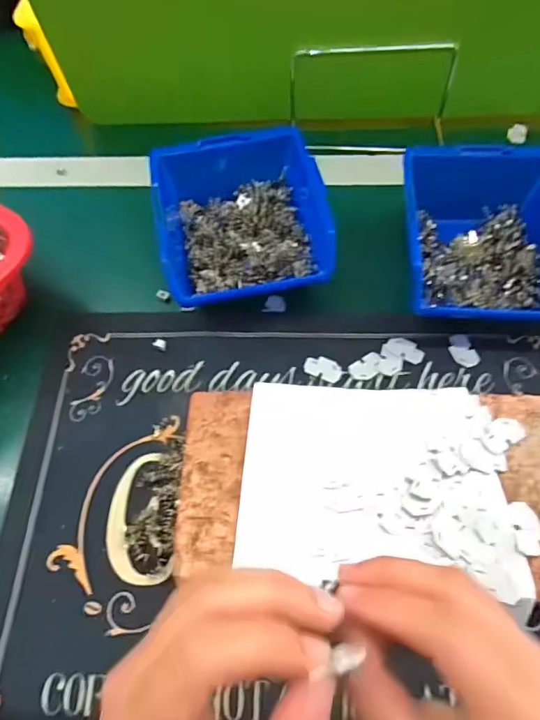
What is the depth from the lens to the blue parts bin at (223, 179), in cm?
37.1
